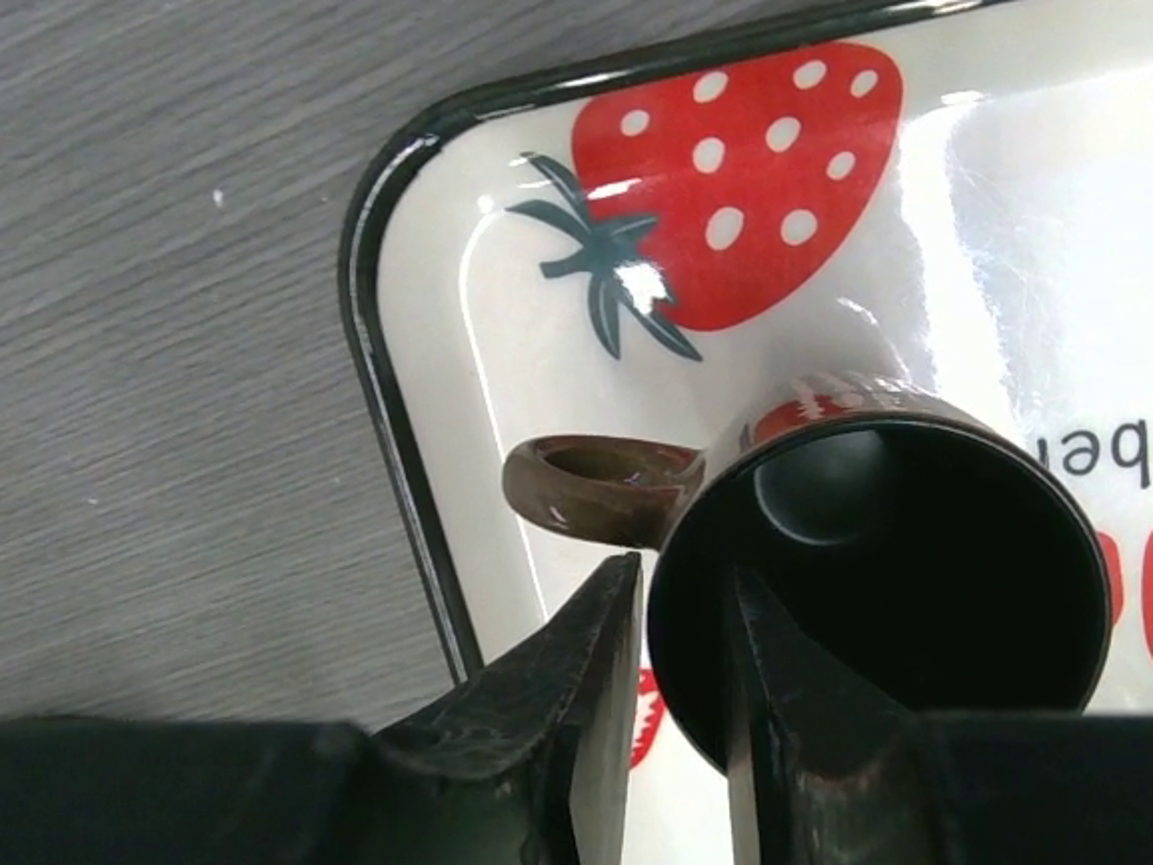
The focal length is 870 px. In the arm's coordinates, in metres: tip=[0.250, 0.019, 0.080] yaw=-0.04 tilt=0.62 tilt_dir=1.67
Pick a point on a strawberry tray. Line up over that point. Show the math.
Strawberry tray: at (436, 400)
Where the gripper would land: (672, 579)
Error right in the picture ~ -0.063 m
Error up in the picture ~ 0.021 m
Picture right, in the arm's axes = (cos(yaw), sin(yaw)) = (cos(-0.04), sin(-0.04)) = (0.999, -0.040)
Picture up, in the arm's axes = (-sin(yaw), cos(yaw)) = (0.040, 0.999)
Move = error right * picture right + error up * picture up = -0.063 * (0.999, -0.040) + 0.021 * (0.040, 0.999) = (-0.062, 0.023) m
New position = tip + move = (0.250, 0.019) + (-0.062, 0.023) = (0.188, 0.042) m
Distance to move = sqrt((-0.062)**2 + 0.023**2) = 0.066 m
Lined up already (within 0.02 m)? 0.066 >= 0.02, so no
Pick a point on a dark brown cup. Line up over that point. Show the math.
Dark brown cup: at (898, 578)
Where the gripper would land: (672, 579)
Error right in the picture ~ 0.042 m
Error up in the picture ~ -0.009 m
Picture right, in the arm's axes = (cos(yaw), sin(yaw)) = (cos(-0.04), sin(-0.04)) = (0.999, -0.040)
Picture up, in the arm's axes = (-sin(yaw), cos(yaw)) = (0.040, 0.999)
Move = error right * picture right + error up * picture up = 0.042 * (0.999, -0.040) + (-0.009) * (0.040, 0.999) = (0.042, -0.011) m
New position = tip + move = (0.250, 0.019) + (0.042, -0.011) = (0.292, 0.008) m
Distance to move = sqrt(0.042**2 + (-0.011)**2) = 0.043 m
Lined up already (within 0.02 m)? 0.043 >= 0.02, so no
